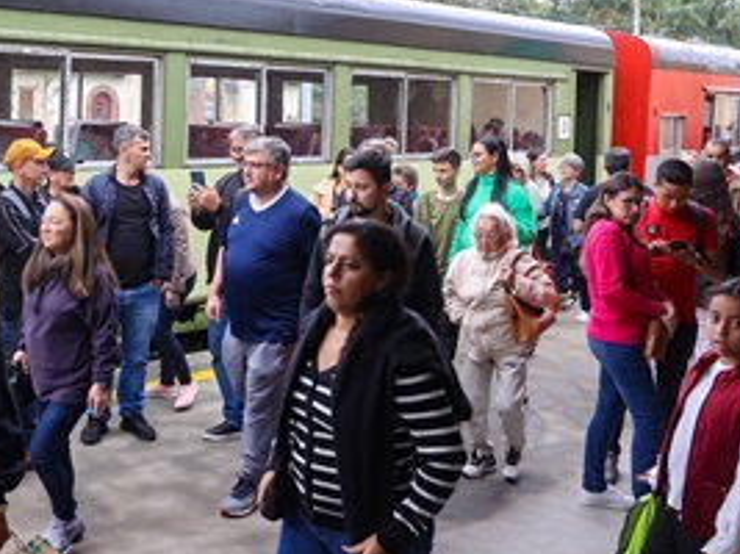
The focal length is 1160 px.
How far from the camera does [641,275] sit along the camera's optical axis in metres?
5.65

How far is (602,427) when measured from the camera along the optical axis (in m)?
5.99

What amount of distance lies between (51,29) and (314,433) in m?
5.17

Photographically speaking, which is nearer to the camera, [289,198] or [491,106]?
[289,198]

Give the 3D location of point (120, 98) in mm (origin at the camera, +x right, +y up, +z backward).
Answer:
(-1776, 1279, -8071)

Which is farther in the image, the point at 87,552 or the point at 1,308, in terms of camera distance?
the point at 1,308

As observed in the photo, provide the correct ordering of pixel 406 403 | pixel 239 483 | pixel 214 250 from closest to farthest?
pixel 406 403
pixel 239 483
pixel 214 250

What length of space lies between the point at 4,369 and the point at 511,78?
982 centimetres

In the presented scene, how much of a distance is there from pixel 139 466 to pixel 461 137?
623 cm

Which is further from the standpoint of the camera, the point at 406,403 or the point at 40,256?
the point at 40,256

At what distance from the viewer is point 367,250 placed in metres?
3.01

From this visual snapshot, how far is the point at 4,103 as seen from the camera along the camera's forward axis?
724 cm

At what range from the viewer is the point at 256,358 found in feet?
17.5

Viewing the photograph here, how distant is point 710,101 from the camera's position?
17208 millimetres

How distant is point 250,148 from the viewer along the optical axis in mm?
5235

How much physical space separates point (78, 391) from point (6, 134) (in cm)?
313

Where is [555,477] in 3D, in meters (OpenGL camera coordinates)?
(0.95, -1.06, -6.50)

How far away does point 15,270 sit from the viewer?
225 inches

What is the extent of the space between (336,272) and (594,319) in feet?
9.57

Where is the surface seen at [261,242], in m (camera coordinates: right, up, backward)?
(-0.49, 0.16, -5.25)

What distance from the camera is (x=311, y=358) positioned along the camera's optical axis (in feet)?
10.3

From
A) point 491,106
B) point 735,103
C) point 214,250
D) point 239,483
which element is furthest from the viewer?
point 735,103

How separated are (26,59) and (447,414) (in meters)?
5.25
